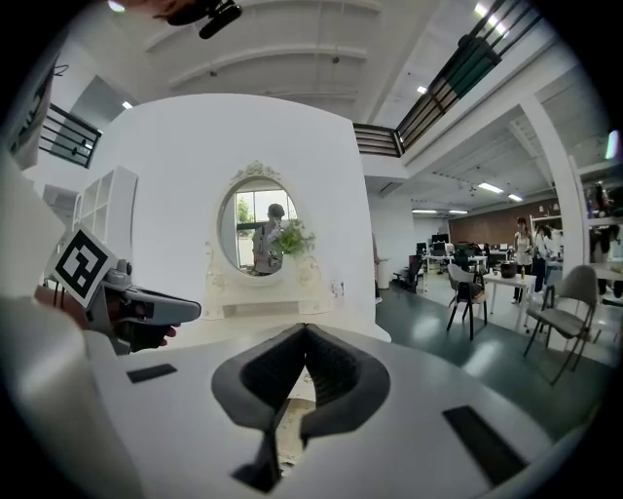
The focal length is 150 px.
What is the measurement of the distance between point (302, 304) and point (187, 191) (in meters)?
0.931

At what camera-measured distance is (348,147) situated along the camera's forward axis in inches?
32.61

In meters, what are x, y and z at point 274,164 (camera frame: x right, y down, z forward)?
(-0.198, -0.485, 0.753)

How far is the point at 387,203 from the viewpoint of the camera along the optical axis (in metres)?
3.548

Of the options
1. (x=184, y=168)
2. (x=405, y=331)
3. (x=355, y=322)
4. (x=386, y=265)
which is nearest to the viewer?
(x=355, y=322)

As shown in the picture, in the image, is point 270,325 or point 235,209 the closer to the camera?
point 270,325

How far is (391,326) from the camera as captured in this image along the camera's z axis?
5.458ft

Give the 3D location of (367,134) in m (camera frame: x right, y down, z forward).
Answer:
(1.180, -2.328, 2.423)

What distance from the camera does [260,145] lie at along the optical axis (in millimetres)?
745

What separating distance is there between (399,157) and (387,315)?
9.738ft

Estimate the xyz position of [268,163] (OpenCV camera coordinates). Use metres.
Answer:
(-0.232, -0.491, 0.748)

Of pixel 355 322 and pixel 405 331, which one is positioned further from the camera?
pixel 405 331

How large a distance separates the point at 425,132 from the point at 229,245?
10.659 ft

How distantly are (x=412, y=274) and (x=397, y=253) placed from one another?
67.7cm

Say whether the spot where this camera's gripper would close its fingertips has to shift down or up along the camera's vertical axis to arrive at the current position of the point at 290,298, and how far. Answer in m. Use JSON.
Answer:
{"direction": "down", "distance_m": 0.178}

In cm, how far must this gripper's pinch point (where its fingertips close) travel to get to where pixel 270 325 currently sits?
60.5

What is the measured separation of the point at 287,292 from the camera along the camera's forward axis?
70.2cm

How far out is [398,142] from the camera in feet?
7.927

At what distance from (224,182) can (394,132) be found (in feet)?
11.902

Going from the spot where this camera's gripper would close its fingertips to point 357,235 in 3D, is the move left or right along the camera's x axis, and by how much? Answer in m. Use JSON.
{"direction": "right", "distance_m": 0.286}

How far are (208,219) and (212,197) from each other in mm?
130

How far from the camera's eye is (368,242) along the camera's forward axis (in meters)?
0.831

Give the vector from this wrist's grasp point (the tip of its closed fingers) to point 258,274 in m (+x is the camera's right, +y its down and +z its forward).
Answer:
(-0.261, 0.076, 0.643)

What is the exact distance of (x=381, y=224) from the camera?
3.481m

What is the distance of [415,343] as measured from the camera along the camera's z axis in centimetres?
121.0

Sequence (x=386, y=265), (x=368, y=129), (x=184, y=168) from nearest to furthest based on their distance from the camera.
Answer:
1. (x=184, y=168)
2. (x=368, y=129)
3. (x=386, y=265)

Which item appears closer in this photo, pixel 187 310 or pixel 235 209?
pixel 187 310
